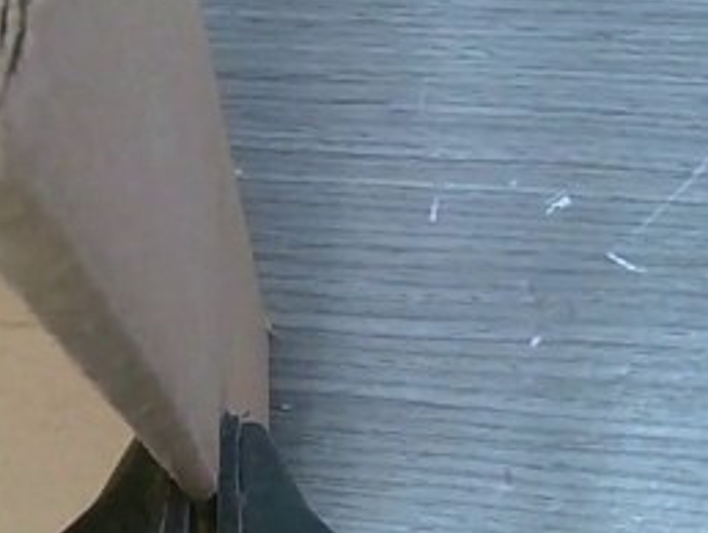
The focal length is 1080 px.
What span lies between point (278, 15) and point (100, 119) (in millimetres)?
168

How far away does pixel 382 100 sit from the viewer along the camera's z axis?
23.7cm

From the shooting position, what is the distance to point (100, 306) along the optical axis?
0.251ft

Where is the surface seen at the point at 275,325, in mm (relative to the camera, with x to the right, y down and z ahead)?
(-17, 13, 232)

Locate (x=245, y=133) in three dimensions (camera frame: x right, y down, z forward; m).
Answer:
(-0.024, -0.029, 0.237)

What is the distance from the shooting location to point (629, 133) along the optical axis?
23.3cm

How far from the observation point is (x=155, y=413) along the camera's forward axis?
0.097 m

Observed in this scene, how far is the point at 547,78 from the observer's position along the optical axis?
23.5cm

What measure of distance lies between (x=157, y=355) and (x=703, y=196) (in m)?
0.165

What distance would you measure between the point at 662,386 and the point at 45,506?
0.427 ft

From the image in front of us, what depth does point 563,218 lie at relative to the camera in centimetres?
23.2

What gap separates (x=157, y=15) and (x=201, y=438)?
4.3 centimetres

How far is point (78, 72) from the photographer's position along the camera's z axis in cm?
7.3

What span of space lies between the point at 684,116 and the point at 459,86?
0.046 m

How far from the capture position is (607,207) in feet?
0.760

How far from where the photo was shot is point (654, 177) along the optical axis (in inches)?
9.13

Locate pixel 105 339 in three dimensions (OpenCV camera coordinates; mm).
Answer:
(-19, 6, 81)
